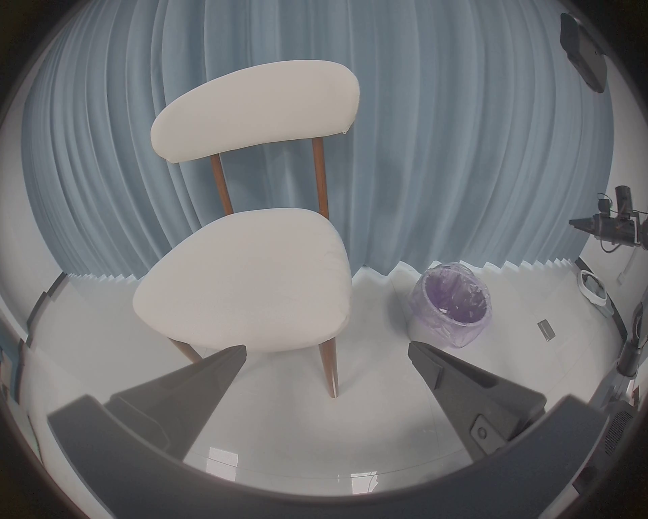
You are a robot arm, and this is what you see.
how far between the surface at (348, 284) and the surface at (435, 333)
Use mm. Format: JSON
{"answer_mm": 352}
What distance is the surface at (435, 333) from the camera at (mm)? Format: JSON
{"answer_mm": 404}
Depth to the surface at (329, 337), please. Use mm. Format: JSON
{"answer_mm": 196}
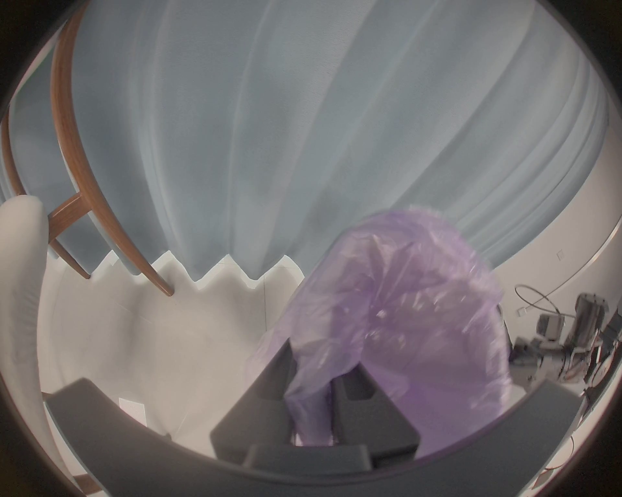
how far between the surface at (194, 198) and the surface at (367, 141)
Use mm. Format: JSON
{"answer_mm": 341}
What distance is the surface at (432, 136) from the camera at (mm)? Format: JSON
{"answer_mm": 204}
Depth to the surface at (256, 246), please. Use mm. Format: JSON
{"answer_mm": 384}
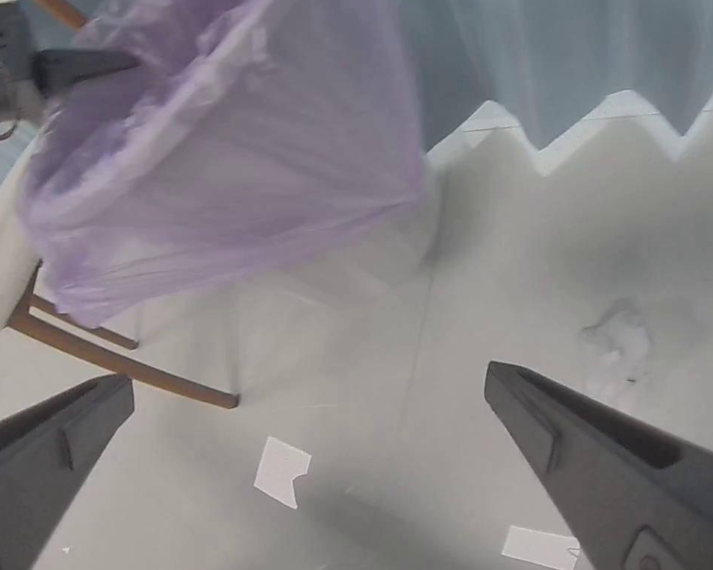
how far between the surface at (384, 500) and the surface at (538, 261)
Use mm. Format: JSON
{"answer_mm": 379}
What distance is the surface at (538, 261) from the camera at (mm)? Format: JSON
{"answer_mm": 513}
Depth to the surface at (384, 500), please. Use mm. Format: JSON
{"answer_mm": 509}
